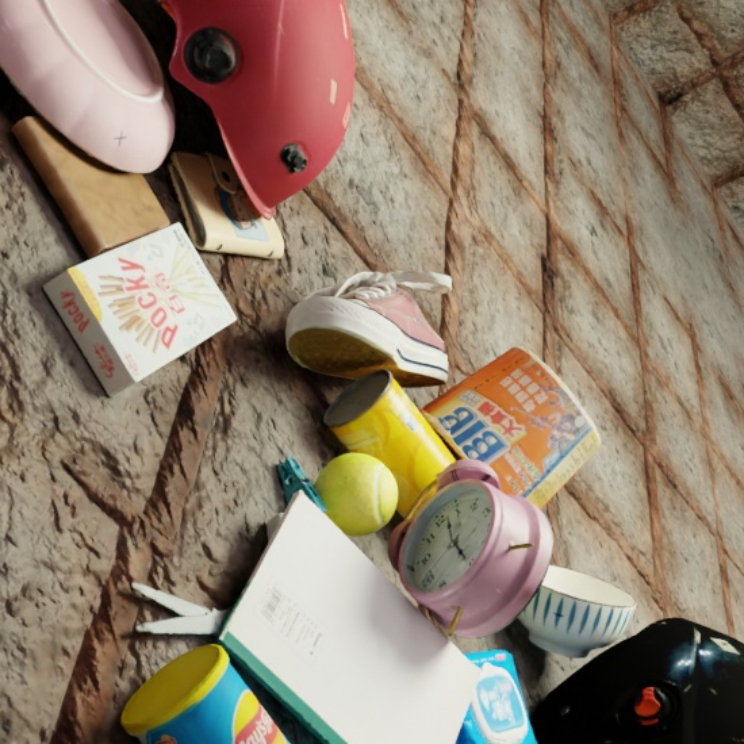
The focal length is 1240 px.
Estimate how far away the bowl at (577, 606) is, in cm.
118.0
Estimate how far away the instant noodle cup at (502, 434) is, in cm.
112.3
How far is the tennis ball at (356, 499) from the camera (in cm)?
96.4
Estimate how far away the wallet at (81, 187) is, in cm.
88.2
